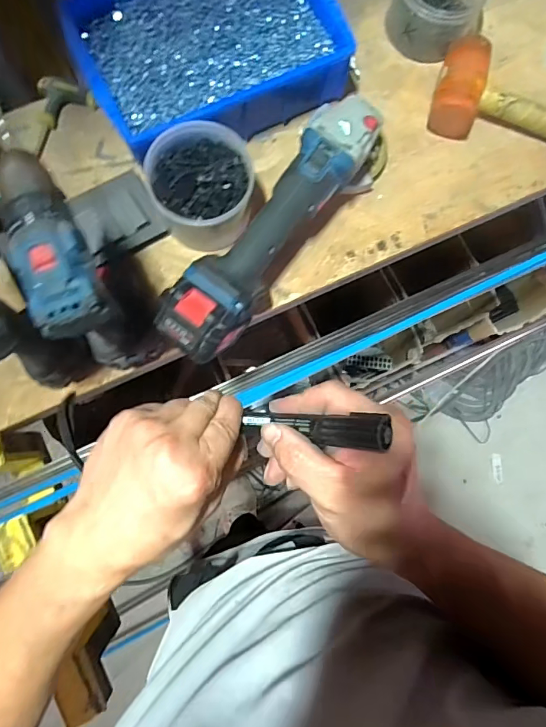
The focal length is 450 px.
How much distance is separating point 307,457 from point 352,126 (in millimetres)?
396

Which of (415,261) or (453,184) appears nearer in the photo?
(453,184)

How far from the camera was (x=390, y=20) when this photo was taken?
0.617m

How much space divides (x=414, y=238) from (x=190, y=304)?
31.6 centimetres

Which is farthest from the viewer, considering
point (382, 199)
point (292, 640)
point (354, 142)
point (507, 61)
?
point (507, 61)

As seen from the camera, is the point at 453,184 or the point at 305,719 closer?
the point at 305,719

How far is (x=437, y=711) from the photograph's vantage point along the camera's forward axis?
0.239 metres

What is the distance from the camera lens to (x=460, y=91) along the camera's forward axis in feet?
1.820

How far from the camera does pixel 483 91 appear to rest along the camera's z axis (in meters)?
0.569

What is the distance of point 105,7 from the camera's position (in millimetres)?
523

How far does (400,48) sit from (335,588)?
670mm

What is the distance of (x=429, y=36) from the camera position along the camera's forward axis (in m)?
0.585

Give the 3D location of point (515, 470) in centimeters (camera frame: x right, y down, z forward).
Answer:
(78.2, 34.5, 144.5)

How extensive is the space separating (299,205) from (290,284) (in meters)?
0.106

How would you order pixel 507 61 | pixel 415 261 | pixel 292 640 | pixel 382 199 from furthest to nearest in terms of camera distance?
1. pixel 415 261
2. pixel 507 61
3. pixel 382 199
4. pixel 292 640

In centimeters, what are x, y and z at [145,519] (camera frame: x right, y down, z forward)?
(-7.5, 9.2, 26.3)

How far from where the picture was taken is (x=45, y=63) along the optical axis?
0.663 metres

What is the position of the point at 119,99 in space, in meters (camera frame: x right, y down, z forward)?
(-0.173, -0.299, 0.507)

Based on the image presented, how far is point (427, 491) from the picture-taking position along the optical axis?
4.857ft

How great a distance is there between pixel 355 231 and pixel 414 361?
1.534 ft

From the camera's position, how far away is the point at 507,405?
147.7cm

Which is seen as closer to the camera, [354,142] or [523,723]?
[523,723]

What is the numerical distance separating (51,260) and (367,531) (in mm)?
281
